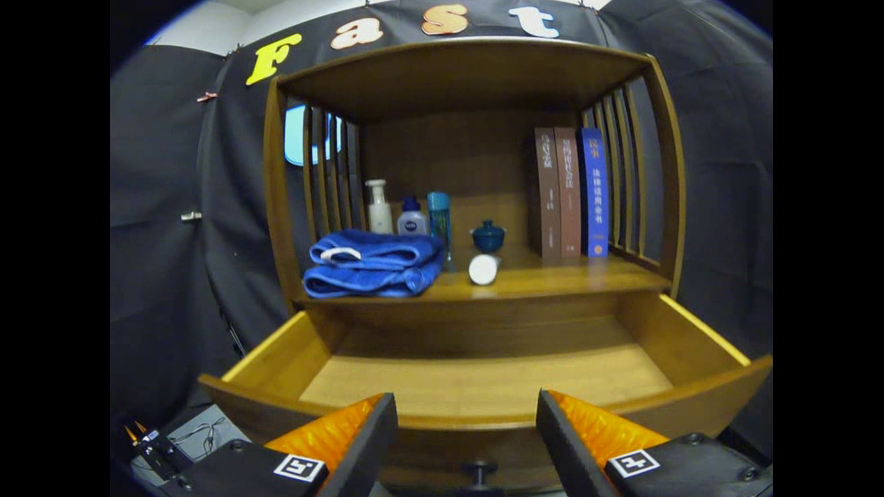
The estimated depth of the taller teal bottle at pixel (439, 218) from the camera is 54.8 centimeters.
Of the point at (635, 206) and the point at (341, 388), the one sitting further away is the point at (635, 206).
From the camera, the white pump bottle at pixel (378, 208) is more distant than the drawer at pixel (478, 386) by 23.8 centimeters.
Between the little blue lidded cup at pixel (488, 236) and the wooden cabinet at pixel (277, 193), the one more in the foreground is the wooden cabinet.
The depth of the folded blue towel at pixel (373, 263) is 38.2 centimeters.
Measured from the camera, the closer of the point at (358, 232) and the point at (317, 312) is the point at (317, 312).
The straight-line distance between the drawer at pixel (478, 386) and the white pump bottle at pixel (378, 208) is 41.0 centimeters.
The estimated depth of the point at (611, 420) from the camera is 8.4 centimeters.
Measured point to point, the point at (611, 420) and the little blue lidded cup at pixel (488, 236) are 48.3 centimeters apart.
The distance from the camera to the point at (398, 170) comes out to 67.7 centimeters.
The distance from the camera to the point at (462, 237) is 69.3 centimeters.
